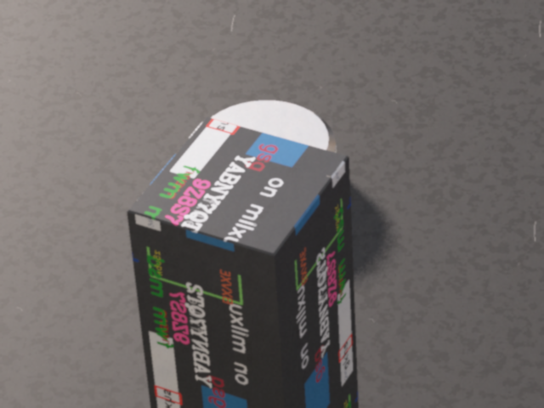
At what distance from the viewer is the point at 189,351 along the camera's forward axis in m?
1.062

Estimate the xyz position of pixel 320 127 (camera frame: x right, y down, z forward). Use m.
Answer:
(0.028, -0.045, 1.334)

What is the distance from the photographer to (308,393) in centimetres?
107.7

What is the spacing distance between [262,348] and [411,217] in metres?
0.304

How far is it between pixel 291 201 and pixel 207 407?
0.121m

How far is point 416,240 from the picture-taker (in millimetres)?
1306

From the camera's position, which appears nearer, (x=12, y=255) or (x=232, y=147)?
(x=232, y=147)

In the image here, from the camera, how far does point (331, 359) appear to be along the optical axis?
109.3cm

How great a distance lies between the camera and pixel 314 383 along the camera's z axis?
1082mm

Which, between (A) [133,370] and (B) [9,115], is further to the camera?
(B) [9,115]

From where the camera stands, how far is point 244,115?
4.417 feet

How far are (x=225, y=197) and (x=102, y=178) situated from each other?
1.142ft

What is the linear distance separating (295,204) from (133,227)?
0.073 m

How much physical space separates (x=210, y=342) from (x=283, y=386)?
39mm

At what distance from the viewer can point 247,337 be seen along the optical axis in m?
1.036

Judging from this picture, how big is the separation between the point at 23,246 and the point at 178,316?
289 mm

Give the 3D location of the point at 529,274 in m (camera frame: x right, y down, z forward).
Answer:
(0.144, 0.039, 1.279)

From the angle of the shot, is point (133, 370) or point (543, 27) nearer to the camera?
point (133, 370)

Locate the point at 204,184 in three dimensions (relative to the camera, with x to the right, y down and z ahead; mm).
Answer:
(-31, -9, 1033)

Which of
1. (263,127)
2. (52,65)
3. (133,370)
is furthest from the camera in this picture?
(52,65)

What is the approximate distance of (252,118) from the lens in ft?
4.408

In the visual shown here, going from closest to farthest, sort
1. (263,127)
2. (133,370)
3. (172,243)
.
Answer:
(172,243), (133,370), (263,127)

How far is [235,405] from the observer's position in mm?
1070
